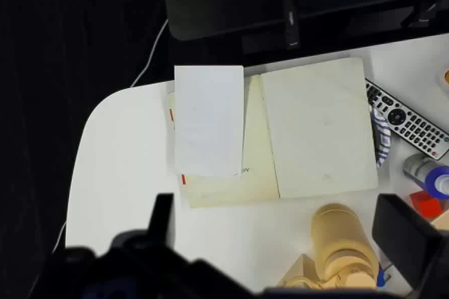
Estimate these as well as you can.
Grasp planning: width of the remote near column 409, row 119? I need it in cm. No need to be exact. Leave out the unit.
5

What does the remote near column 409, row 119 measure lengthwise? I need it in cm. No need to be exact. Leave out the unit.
17

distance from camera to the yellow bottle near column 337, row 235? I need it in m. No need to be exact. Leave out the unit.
0.58

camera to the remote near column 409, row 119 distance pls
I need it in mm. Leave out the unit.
655

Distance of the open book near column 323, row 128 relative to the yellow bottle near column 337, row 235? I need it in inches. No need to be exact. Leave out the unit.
8

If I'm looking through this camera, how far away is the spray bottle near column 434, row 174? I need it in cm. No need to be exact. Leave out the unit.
56

